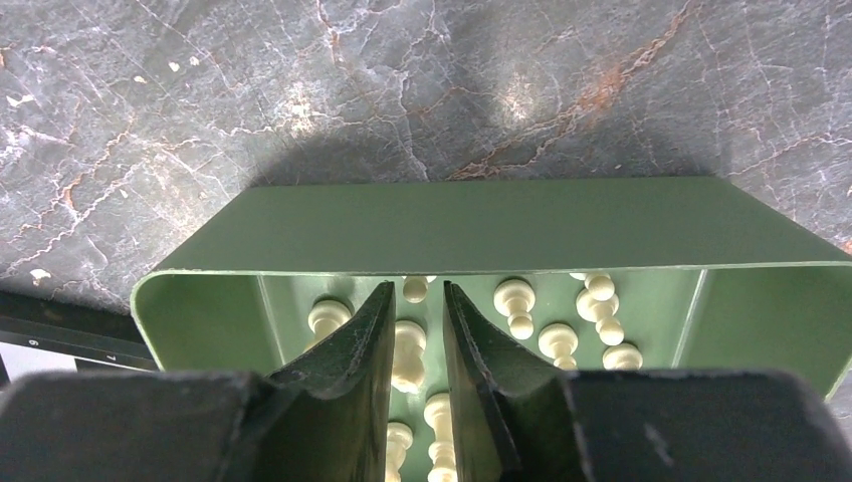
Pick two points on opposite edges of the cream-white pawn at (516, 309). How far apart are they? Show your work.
Actual size ≈ 1.3 cm
Opposite edges: (496, 309), (530, 309)
Size in the image = 530 − 496 = 34 px
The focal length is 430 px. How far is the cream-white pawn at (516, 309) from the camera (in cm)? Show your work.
Distance = focal length × actual size / size in the image = 430 × 1.3 / 34 = 16.4 cm
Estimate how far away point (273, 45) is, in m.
0.133
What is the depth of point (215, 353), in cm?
14.4
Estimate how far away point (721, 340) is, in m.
0.156
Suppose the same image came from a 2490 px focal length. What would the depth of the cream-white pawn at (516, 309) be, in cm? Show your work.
Distance = focal length × actual size / size in the image = 2490 × 1.3 / 34 = 95.2 cm
